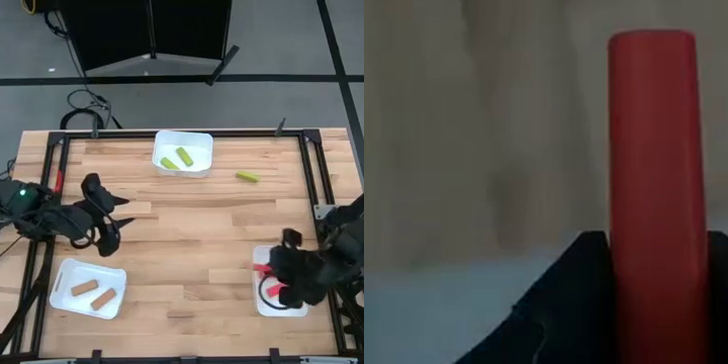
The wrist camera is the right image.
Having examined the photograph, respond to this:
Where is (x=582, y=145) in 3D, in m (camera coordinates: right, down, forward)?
(0.018, -0.017, 0.286)

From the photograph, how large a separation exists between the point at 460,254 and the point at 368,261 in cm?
4.3

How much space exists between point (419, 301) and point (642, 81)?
0.216m

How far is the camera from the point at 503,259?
11.06 inches

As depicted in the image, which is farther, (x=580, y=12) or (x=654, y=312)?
(x=580, y=12)

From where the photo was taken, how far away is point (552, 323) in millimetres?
71

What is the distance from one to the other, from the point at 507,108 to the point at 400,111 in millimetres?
52

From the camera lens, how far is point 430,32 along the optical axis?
306 mm

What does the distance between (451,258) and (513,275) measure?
3.0 cm

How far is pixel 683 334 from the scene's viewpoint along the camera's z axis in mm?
82

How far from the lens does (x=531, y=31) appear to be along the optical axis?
300mm

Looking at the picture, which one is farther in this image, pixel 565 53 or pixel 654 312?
pixel 565 53

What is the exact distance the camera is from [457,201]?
28.9 centimetres

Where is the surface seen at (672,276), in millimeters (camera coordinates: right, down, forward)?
(18, 13, 84)

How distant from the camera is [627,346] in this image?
0.274 feet

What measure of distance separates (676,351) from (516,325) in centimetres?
2.4

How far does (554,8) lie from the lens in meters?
0.301

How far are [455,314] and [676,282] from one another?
0.209m

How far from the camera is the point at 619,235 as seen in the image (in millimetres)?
88

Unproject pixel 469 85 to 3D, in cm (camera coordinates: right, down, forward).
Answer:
(-3.6, -4.7, 29.9)

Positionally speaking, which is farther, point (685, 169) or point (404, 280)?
point (404, 280)
